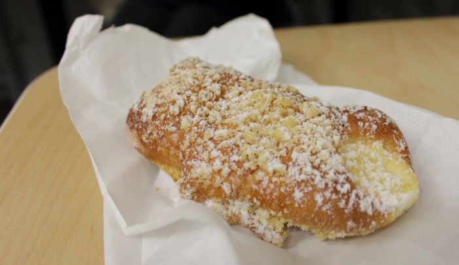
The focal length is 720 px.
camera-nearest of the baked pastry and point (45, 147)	the baked pastry
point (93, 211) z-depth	347mm
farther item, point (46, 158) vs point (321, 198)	point (46, 158)
